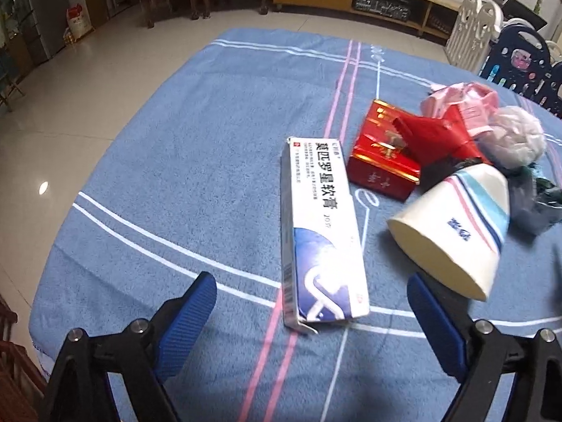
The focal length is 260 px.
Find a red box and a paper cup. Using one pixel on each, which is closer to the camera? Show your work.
Red box: pixel (379, 165), depth ≈ 18.5 cm
Paper cup: pixel (453, 231), depth ≈ 14.5 cm
Depths: 14.5 < 18.5
Closer to the camera: paper cup
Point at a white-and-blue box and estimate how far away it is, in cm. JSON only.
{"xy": [324, 283], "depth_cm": 13.9}
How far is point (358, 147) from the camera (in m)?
0.193
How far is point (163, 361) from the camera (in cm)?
5.9
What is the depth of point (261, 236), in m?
0.174
